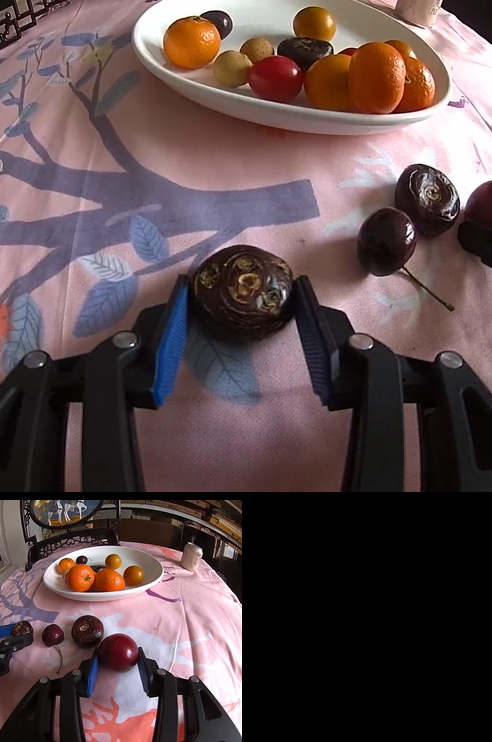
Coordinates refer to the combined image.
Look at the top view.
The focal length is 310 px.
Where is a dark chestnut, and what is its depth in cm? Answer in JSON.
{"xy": [241, 298], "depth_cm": 10.5}
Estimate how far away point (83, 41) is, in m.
0.252
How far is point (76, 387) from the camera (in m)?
0.062
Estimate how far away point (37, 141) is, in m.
0.175
